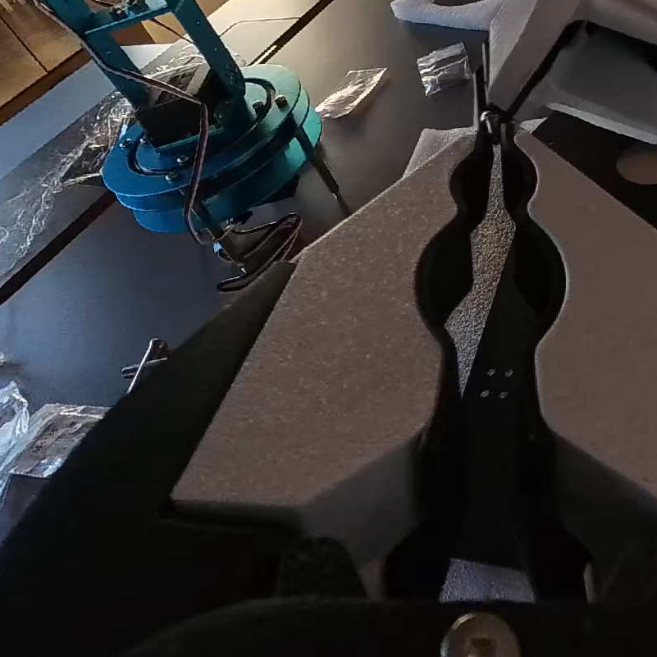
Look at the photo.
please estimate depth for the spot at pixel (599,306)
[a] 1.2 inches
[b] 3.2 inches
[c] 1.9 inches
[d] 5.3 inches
b
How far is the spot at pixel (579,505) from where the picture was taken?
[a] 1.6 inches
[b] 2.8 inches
b
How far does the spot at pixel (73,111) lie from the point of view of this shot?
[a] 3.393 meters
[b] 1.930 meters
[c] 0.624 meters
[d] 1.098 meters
b
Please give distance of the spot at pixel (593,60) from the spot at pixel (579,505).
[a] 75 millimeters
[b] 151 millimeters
b
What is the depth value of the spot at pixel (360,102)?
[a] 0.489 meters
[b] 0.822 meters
a
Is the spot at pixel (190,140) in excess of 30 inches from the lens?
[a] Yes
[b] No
b
